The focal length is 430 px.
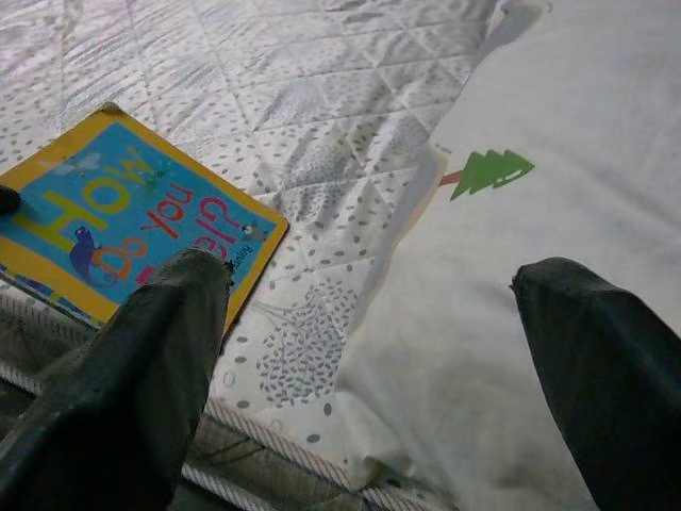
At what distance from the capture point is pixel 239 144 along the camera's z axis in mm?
456

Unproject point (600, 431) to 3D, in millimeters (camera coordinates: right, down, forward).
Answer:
(44, 31, 74)

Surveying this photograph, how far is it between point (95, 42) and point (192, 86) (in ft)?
0.644

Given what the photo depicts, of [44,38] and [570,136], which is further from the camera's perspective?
[44,38]

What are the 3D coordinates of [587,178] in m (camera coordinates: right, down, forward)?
(0.117, -0.035, 0.206)

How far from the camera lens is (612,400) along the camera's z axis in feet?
0.230

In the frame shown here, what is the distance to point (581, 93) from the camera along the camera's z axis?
0.816 ft

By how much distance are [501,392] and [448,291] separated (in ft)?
0.168

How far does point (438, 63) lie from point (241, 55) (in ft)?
0.864

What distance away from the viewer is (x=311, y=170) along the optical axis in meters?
0.433

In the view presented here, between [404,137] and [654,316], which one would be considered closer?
[654,316]

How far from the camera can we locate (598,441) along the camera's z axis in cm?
7.5

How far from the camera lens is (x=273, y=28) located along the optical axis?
2.092 feet

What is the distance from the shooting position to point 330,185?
421mm

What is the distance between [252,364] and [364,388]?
0.095m

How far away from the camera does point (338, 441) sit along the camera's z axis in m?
0.271

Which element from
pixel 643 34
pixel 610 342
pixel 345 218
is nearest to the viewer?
pixel 610 342

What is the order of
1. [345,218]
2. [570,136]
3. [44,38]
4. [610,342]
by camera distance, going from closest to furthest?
1. [610,342]
2. [570,136]
3. [345,218]
4. [44,38]

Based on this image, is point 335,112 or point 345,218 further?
point 335,112

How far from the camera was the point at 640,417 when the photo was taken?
64 mm

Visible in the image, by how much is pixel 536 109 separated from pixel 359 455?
226 millimetres

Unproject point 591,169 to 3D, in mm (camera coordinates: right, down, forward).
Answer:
(120, -39, 209)

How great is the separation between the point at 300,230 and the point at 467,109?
16.7 centimetres
